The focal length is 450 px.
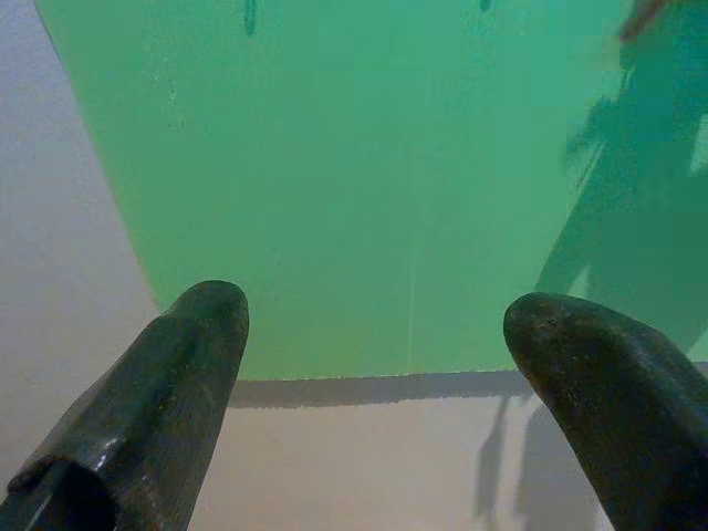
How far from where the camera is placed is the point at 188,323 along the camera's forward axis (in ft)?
0.252

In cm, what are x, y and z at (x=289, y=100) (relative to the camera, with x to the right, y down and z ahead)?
(-3.6, -8.7, 23.7)

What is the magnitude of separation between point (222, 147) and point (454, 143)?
0.425ft

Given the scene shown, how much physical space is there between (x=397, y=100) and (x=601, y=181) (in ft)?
0.435

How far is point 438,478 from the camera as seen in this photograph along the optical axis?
46.9 centimetres

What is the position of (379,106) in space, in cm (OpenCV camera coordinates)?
(1.2, -8.4, 24.0)

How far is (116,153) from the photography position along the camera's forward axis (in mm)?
253

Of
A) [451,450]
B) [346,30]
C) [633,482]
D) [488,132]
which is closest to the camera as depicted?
[633,482]

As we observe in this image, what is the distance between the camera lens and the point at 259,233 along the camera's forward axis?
0.285 m

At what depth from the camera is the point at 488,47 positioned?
0.226 m

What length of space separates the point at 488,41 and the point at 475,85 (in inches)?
0.85

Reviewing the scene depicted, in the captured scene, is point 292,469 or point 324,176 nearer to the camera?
point 324,176

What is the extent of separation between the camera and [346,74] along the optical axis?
0.230 m

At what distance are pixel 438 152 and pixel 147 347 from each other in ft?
0.714

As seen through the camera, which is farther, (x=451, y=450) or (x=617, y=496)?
(x=451, y=450)

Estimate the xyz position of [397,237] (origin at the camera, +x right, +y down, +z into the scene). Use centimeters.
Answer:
(2.5, -1.7, 28.9)

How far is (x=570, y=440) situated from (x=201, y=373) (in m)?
0.066

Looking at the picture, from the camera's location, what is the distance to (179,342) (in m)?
0.072

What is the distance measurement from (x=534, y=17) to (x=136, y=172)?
0.228 metres

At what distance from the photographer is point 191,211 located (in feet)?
0.901

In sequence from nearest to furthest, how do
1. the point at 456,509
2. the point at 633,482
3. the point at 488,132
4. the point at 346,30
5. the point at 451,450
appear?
the point at 633,482 < the point at 346,30 < the point at 488,132 < the point at 451,450 < the point at 456,509

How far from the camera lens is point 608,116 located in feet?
0.805

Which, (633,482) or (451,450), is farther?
(451,450)
